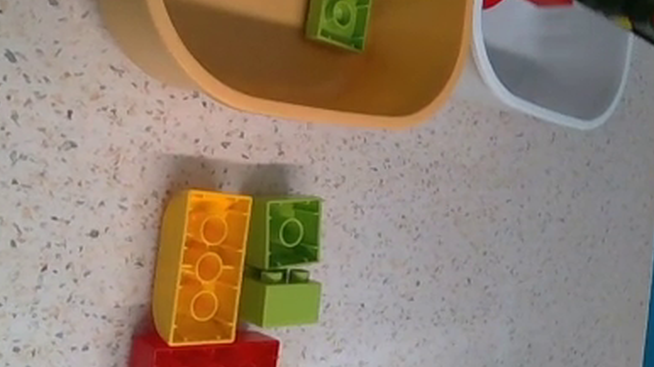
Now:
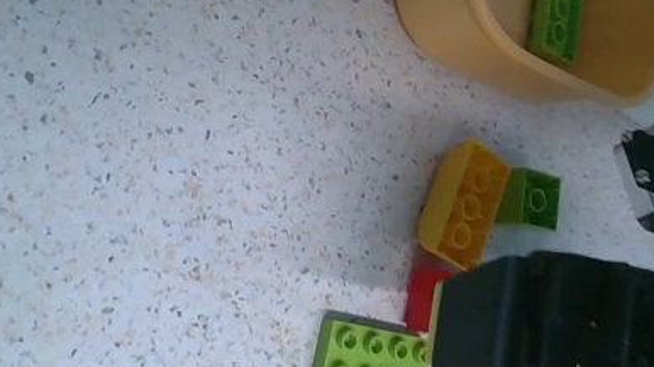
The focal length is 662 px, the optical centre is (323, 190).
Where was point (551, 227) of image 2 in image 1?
[312, 259]
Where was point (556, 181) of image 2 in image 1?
[315, 203]
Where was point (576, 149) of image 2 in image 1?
[361, 140]
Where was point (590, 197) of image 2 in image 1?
[381, 191]
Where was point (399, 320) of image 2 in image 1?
out of view
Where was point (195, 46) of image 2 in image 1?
out of view
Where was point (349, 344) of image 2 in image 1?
out of view
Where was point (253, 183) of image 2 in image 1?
out of view
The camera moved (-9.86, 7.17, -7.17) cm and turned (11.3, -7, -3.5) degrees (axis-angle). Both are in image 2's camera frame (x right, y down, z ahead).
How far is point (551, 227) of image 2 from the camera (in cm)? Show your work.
In image 1: (312, 259)
Lens distortion: small
With the camera's turn undone = (312, 259) rotated by (-11.3, 7, 3.5) degrees = (386, 398)
Shift in y = 398 - 227 = 171 px
Pixels from centre = 398 - 190 = 208 px
Depth = (focal length * move down - pixels from centre * move ahead) / shift = (662 * 7.17 - 208 * (-7.17)) / 171 = (4746.54 - (-1491.36)) / 171 = 6237.9 / 171 = 36.5 cm
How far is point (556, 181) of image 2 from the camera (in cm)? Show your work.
In image 1: (315, 203)
Lens distortion: small
With the camera's turn undone = (315, 203) rotated by (-11.3, 7, 3.5) degrees = (392, 338)
Shift in x = 392 - 556 = -164 px
Pixels from centre = 392 - 323 = 69 px
Depth = (focal length * move right - pixels from centre * move ahead) / shift = (662 * (-9.86) - 69 * (-7.17)) / (-164) = (-6527.32 - (-494.73)) / (-164) = -6032.59 / (-164) = 36.8 cm
